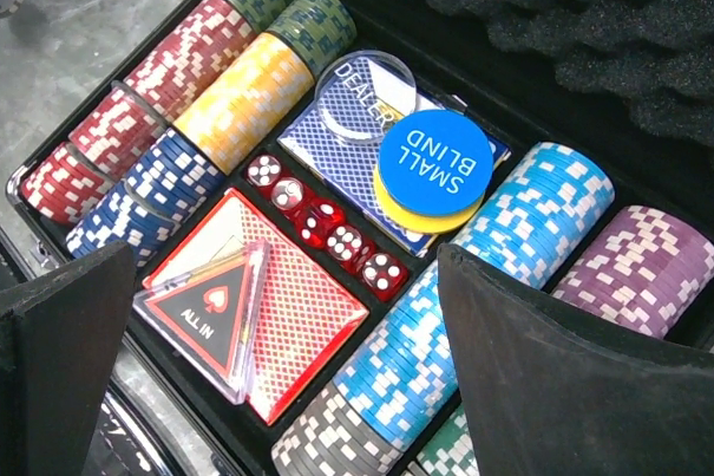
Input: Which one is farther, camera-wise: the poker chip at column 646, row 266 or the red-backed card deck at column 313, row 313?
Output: red-backed card deck
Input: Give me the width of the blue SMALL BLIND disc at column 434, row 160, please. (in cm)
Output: 4.9
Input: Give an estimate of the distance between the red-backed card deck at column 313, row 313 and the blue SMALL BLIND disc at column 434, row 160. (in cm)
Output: 8.7
